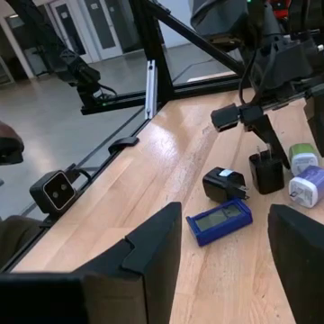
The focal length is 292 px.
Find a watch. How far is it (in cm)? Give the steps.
Location: (218, 220)
Opposite edges: (193, 232), (248, 208)
Apparent span = sqrt((248 - 193)^2 + (232 - 208)^2) = 60 px
True span ≈ 6.2 cm
Distance from the camera = focal length * true span / apparent span = 292 * 6.2 / 60 = 30.2 cm
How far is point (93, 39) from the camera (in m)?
4.847
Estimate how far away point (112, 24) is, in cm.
474.9
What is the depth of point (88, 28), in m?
4.761
